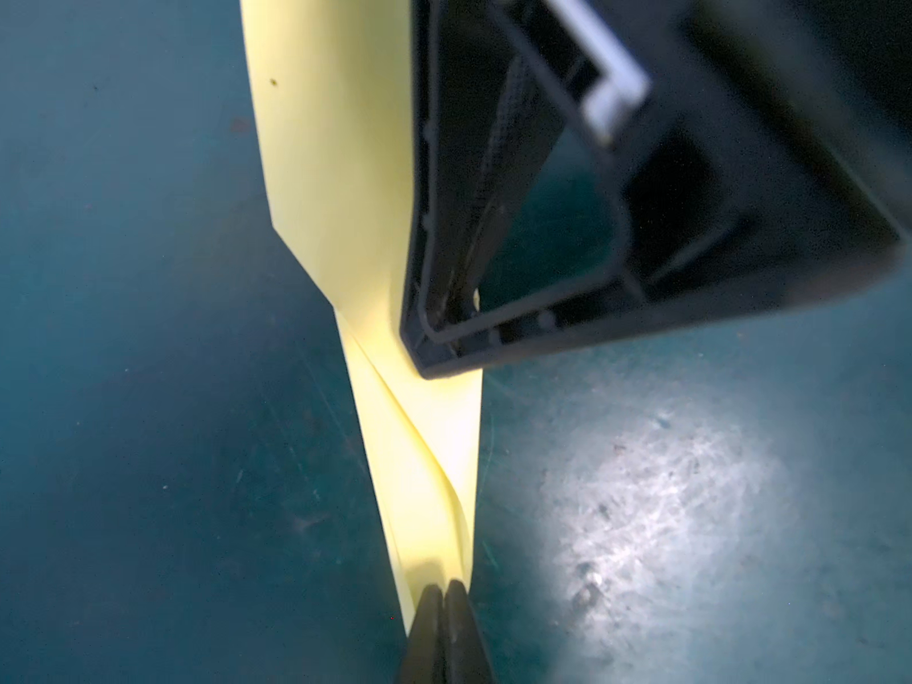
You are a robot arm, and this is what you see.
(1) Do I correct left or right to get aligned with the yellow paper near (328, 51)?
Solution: Left.
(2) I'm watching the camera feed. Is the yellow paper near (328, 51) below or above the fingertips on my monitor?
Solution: Above.
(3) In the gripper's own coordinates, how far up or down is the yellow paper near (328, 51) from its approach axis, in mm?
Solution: Up 112mm.
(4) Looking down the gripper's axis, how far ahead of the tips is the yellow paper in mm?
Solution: Approx. 77mm.
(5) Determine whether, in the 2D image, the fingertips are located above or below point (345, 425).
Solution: Below.
